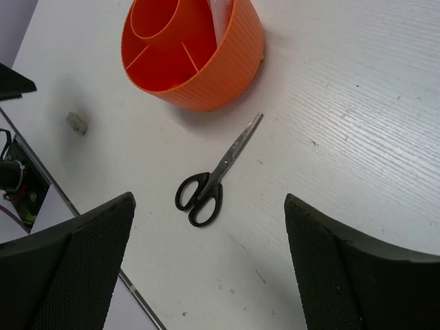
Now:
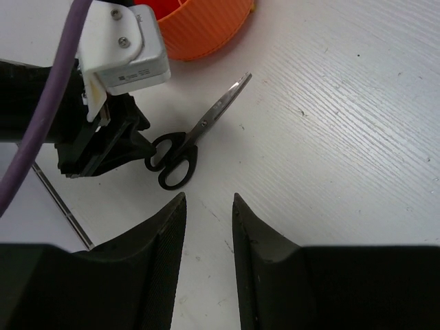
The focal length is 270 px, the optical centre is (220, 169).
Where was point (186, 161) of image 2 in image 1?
[212, 199]
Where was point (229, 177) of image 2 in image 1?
[254, 209]
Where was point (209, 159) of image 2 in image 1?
[233, 195]
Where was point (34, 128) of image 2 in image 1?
moved
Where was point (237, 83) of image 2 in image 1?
[251, 123]
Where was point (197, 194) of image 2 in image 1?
[225, 229]
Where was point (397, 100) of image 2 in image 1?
[401, 121]
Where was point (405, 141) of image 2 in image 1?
[416, 158]
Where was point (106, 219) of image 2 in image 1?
[144, 260]
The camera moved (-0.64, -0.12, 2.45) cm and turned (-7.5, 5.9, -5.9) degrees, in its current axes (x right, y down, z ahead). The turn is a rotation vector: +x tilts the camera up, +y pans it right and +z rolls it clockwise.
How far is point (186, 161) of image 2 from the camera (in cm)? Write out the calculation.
In image 1: (212, 199)
Lens distortion: small
Corrected for the turn = (212, 199) rotated by (7.5, -5.9, 5.9) degrees = (183, 161)
Shift in x = 183 - 186 = -3 px, too small to triangulate
Estimated depth: about 30.6 cm
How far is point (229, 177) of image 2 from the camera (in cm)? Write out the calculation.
In image 1: (254, 209)
Lens distortion: small
Corrected for the turn = (254, 209) rotated by (7.5, -5.9, 5.9) degrees = (223, 175)
Shift in x = 223 - 229 = -6 px, too small to triangulate
Estimated depth: about 28.5 cm
